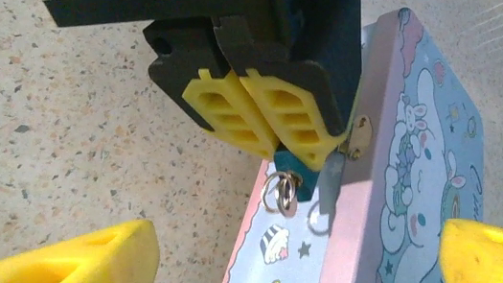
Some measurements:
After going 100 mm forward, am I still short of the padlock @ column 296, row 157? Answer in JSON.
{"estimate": false}
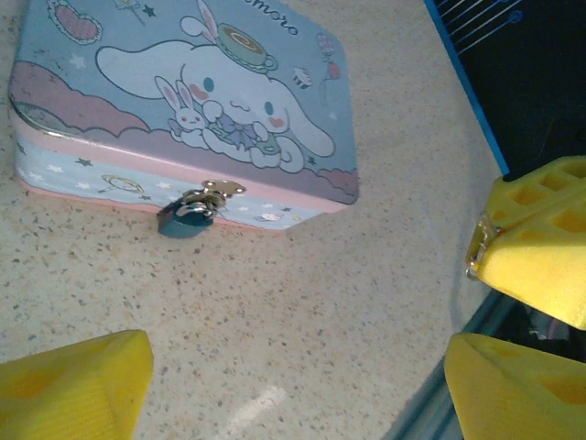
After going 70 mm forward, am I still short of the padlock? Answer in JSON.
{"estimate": true}
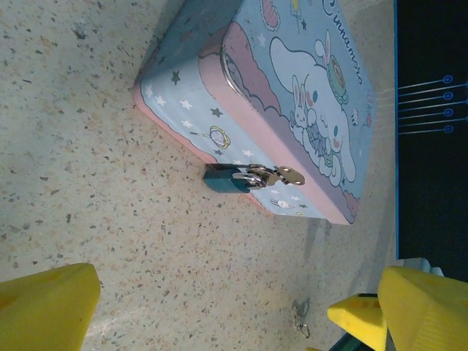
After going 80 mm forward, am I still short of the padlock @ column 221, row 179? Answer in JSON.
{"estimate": true}
